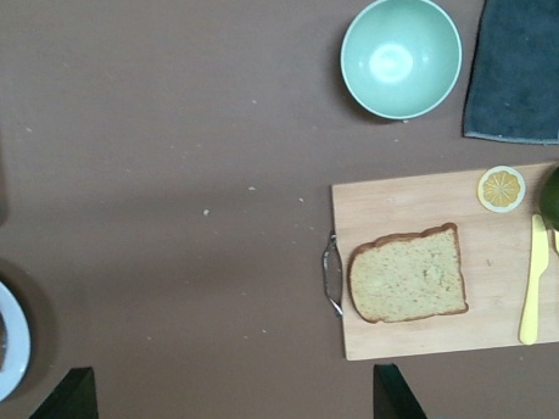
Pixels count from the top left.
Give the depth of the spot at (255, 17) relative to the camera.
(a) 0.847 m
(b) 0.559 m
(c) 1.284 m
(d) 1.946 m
b

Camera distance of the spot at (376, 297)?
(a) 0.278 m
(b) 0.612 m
b

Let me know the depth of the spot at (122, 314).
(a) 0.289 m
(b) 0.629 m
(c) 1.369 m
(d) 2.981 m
b

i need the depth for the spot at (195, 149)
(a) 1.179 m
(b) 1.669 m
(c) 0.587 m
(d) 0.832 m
c

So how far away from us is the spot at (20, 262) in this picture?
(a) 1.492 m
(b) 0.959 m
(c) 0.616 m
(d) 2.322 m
c

